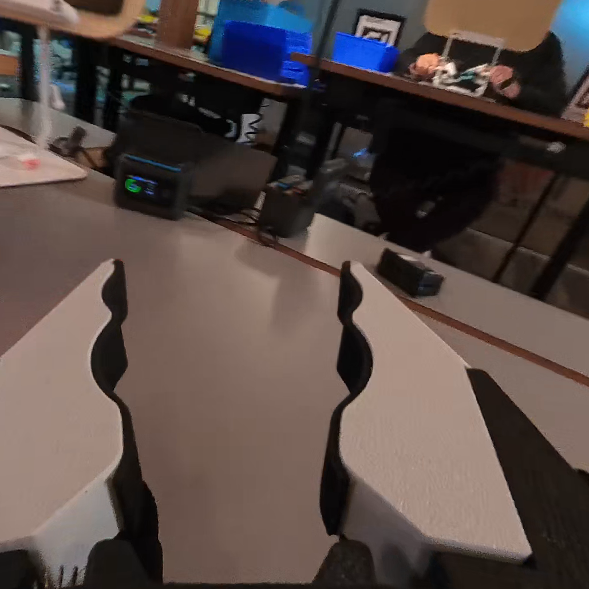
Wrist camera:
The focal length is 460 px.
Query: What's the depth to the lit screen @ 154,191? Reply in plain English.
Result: Along the camera's viewing axis, the lit screen @ 154,191 is 18.1 in out.
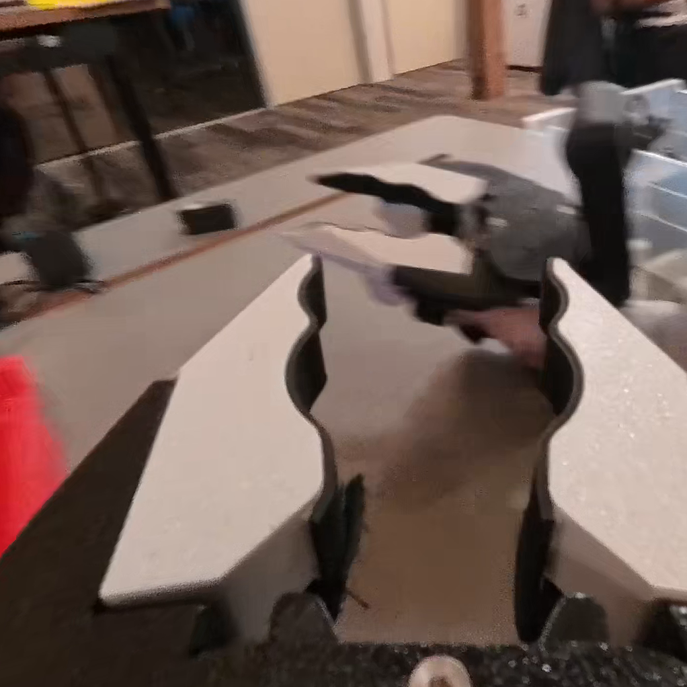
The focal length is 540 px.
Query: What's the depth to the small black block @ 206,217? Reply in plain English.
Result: Along the camera's viewing axis, the small black block @ 206,217 is 24.4 in out.
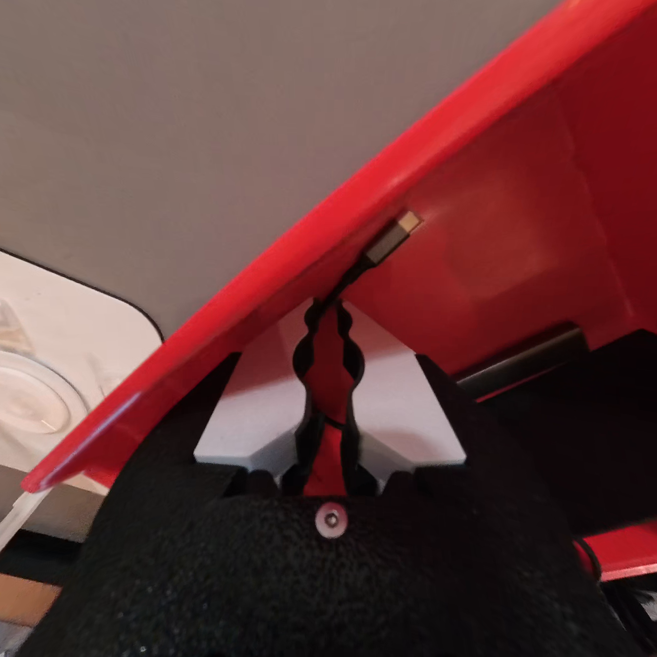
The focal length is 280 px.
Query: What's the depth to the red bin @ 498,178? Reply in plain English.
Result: Along the camera's viewing axis, the red bin @ 498,178 is 4.8 in out.
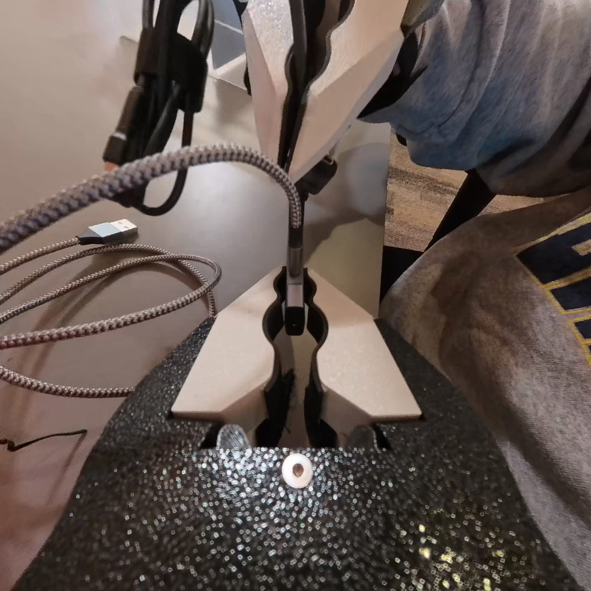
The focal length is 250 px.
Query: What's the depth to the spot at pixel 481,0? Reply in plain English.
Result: Along the camera's viewing axis, the spot at pixel 481,0 is 6.7 in out.
